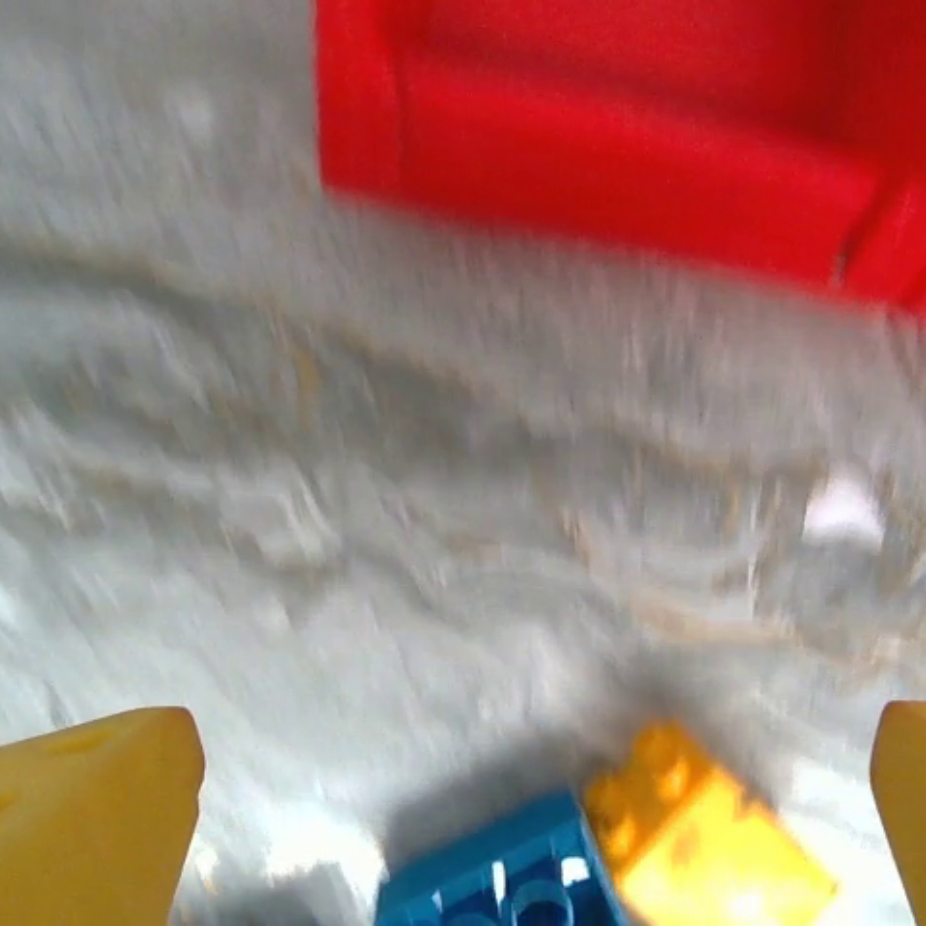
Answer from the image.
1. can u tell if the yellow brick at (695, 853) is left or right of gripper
My answer: right.
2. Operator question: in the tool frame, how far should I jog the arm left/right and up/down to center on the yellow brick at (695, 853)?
The gripper should go 0.033 metres to the right and 0.064 metres down.
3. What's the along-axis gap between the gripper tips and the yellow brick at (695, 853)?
About 0.034 metres, forward only.
